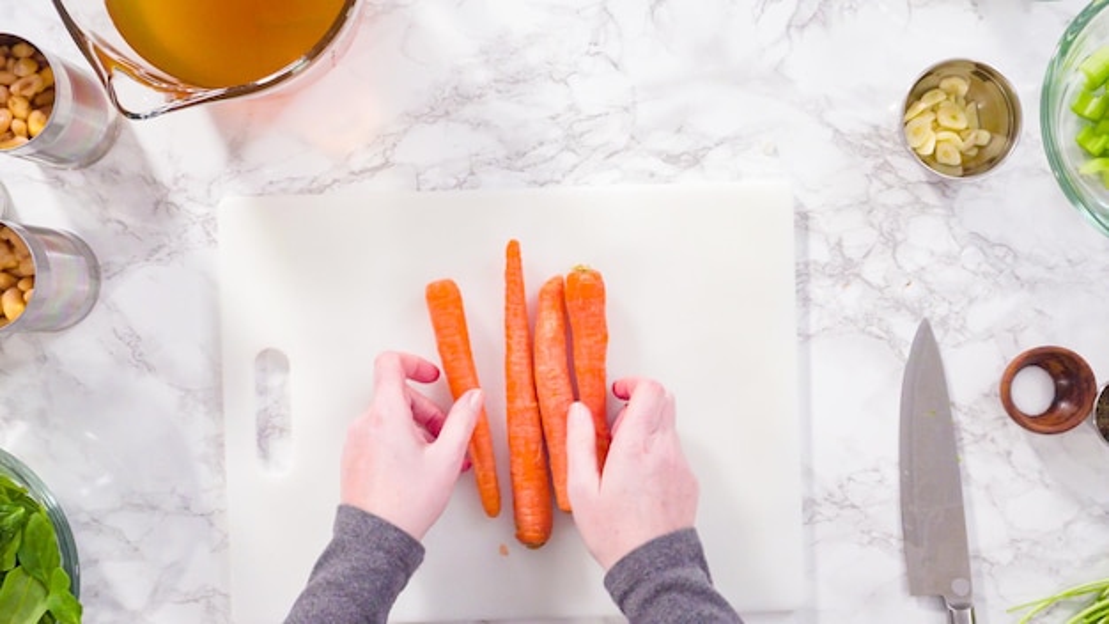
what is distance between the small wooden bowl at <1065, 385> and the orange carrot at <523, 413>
36.9cm

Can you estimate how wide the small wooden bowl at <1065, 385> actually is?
6.5cm

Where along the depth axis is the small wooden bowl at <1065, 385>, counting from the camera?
102.5cm

